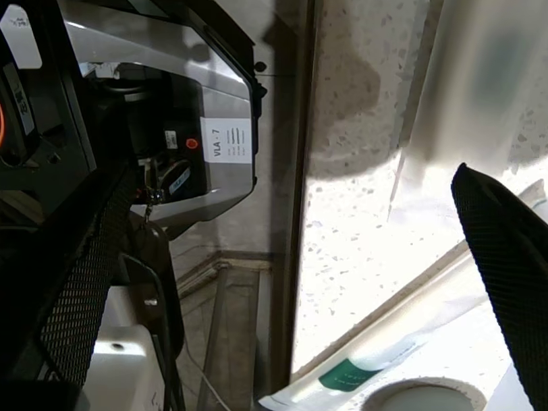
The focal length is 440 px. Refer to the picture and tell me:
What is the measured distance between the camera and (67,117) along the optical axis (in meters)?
0.252

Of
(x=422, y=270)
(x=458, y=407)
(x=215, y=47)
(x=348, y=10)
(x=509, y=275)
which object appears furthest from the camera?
(x=215, y=47)

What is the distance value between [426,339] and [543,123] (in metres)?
0.127

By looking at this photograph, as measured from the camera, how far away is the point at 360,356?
24.4 centimetres

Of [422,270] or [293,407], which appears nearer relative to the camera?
[422,270]

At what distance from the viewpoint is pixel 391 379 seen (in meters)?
0.283

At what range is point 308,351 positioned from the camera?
10.43 inches

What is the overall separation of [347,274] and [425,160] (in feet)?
0.236

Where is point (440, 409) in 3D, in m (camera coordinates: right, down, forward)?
(0.103, 0.126, 0.274)

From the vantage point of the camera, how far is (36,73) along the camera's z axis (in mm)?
237

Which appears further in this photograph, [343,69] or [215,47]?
[215,47]

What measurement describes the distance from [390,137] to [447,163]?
0.027 metres

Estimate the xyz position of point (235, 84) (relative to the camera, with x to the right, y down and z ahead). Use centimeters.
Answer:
(-7.0, -22.4, 80.3)

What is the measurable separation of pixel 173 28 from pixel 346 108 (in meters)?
0.693

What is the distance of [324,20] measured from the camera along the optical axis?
150 mm

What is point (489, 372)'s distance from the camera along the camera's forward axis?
0.272 metres

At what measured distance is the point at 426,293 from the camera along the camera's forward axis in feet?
0.722

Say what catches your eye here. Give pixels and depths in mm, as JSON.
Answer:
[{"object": "blurred packet", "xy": [488, 67], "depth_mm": 158}, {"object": "long packet", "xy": [420, 331], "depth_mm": 231}]
